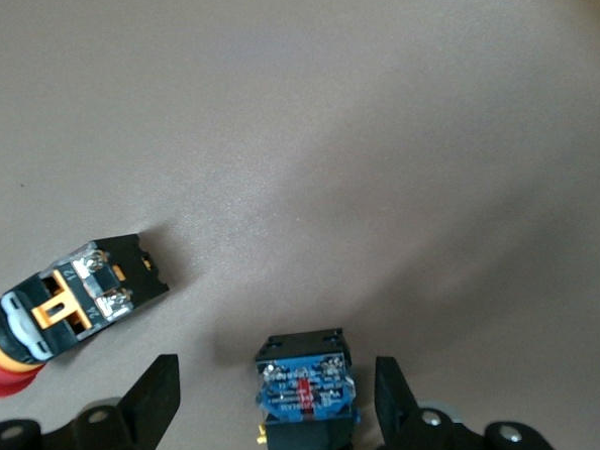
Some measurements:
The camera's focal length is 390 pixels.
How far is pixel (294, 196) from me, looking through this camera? 0.164 m
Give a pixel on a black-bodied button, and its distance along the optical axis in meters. (304, 389), 0.139 m
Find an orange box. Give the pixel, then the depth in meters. This photo doesn't show any orange box.
